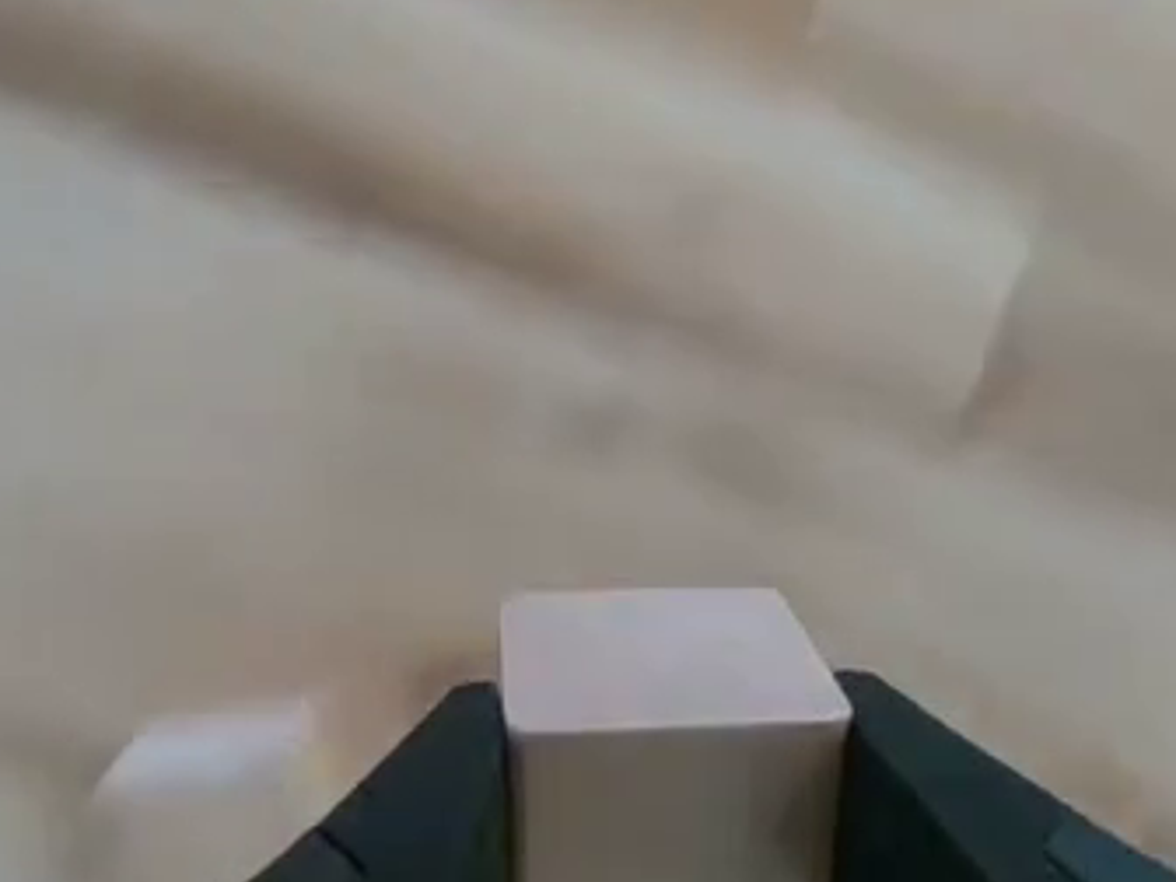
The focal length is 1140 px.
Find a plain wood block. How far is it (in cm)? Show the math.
Position in the image: (677, 712)
Opposite edges: (516, 806), (834, 796)
Span in the image = √((834 − 516)² + (806 − 796)²) = 318 px
Real span ≈ 2.6 cm
Depth = focal length × real span ÷ span in the image = 1140 × 2.6 ÷ 318 = 9.3 cm
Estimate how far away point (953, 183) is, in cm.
18.8
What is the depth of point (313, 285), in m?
0.179
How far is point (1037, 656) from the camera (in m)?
0.199
